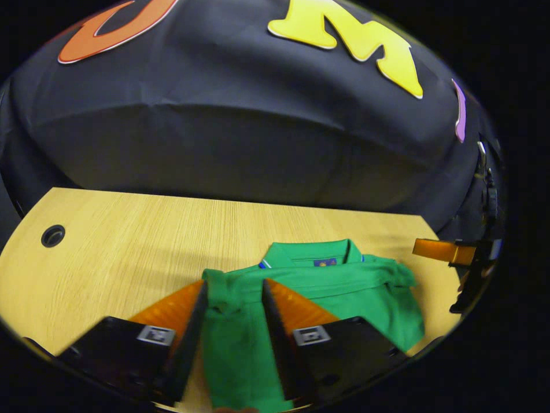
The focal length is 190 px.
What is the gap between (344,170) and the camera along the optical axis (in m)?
0.321

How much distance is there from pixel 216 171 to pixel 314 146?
0.531 feet

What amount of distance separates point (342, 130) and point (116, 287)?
392mm

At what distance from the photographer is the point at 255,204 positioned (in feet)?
1.055

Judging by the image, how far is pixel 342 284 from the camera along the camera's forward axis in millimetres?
218

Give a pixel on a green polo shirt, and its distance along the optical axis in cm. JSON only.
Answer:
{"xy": [333, 290], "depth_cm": 21.0}

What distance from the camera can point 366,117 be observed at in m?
0.251

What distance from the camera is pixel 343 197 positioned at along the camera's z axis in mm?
372

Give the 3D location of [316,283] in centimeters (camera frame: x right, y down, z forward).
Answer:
(5.6, 10.8, 21.2)

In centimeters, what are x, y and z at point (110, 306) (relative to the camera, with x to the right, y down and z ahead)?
(-15.9, 11.7, 10.3)

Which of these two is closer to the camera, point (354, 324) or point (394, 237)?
point (354, 324)

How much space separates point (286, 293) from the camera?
0.404 feet

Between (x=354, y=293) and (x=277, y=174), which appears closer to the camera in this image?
(x=354, y=293)

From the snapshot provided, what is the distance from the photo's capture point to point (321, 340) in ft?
0.196

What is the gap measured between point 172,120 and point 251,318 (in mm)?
291

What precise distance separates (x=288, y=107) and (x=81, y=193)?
0.407 metres

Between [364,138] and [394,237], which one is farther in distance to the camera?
[394,237]

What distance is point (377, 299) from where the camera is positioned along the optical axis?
20.9 centimetres

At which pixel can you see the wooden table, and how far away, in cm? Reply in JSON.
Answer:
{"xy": [130, 252], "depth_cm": 16.8}
